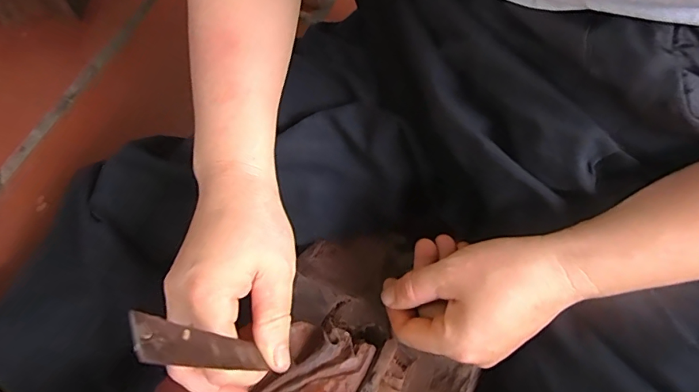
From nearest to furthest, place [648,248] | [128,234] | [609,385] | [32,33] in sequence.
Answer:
1. [648,248]
2. [609,385]
3. [128,234]
4. [32,33]

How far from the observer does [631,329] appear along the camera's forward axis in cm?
28.3

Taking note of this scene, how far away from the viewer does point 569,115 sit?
0.253 metres

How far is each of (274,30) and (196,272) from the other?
0.544 ft

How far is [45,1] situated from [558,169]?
71.9cm

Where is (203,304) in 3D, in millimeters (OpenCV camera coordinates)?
(-77, 57, 241)

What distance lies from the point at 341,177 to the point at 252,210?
13.6 cm

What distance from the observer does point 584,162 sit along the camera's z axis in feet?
0.901

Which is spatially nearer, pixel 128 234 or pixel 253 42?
pixel 253 42

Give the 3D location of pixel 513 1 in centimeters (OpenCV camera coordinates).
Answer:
(9.0, -10.7, 25.2)

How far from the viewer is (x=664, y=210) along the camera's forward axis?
24.7 centimetres

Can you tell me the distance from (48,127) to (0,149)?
0.074 metres

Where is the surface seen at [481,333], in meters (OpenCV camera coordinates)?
(0.077, 0.080, 0.267)

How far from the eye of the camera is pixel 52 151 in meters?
0.594

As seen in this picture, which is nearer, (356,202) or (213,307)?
(213,307)

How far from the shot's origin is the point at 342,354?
30.9 cm

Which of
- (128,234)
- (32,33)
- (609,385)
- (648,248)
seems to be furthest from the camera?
(32,33)

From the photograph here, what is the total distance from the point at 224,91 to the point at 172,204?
0.476 ft

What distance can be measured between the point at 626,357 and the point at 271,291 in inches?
8.63

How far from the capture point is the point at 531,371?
1.016 feet

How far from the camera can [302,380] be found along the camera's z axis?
0.969ft

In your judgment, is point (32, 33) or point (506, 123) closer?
point (506, 123)

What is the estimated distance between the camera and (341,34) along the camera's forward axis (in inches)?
15.23
